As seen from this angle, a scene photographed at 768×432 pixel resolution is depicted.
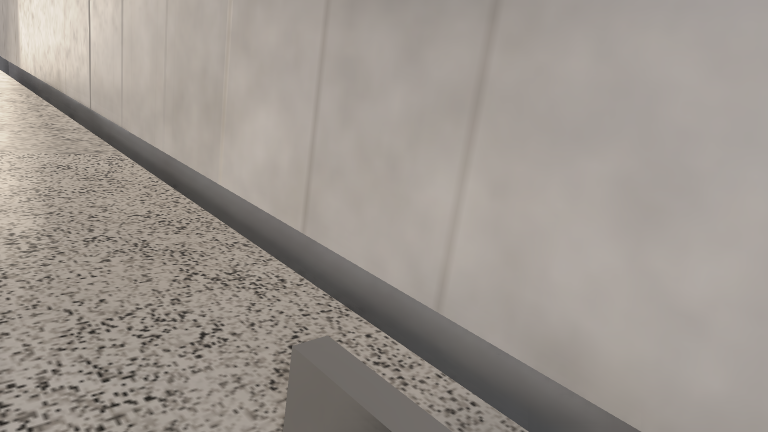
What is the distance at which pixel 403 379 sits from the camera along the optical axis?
0.560m

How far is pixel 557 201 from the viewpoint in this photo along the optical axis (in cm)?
54.1

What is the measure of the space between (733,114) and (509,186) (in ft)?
0.709

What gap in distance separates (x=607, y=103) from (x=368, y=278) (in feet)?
1.751

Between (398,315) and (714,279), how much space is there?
0.514 m

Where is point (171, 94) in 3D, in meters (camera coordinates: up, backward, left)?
(0.277, -1.227, 0.484)

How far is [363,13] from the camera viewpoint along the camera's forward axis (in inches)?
28.64

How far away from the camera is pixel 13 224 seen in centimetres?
79.9

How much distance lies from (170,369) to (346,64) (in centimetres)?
46.3

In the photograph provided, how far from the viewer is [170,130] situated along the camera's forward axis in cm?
125.0

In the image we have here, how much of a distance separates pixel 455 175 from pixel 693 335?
0.960 feet

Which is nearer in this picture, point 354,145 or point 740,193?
point 740,193

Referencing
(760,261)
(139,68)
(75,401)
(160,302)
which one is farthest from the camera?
(139,68)

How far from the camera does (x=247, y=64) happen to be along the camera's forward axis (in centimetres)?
96.6

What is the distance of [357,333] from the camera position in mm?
638

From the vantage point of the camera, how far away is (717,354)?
0.447 metres

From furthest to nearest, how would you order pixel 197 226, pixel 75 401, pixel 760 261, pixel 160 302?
1. pixel 197 226
2. pixel 160 302
3. pixel 75 401
4. pixel 760 261

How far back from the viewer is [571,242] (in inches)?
21.02

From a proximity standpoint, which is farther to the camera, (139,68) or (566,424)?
(139,68)

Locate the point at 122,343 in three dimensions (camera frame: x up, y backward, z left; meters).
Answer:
(-0.130, -0.549, 0.267)

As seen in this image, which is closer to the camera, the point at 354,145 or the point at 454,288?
the point at 454,288

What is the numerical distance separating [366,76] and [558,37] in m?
0.286

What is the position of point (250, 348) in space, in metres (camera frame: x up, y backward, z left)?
(-0.141, -0.574, 0.142)
